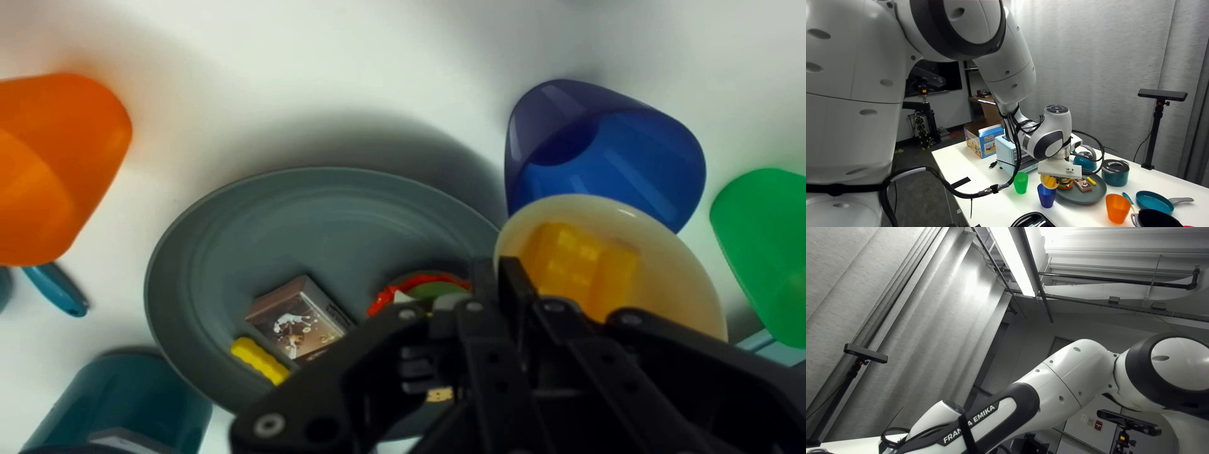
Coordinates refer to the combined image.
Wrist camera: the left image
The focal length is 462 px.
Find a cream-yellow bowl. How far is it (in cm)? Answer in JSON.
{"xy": [683, 286], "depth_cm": 17.2}
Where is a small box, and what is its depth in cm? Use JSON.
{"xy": [301, 318], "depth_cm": 29.8}
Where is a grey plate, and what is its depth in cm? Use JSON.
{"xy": [303, 215], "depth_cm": 28.1}
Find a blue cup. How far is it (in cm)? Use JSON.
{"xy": [610, 149], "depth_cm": 23.7}
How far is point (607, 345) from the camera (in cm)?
10.2
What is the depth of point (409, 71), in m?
0.240
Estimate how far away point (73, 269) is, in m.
0.319
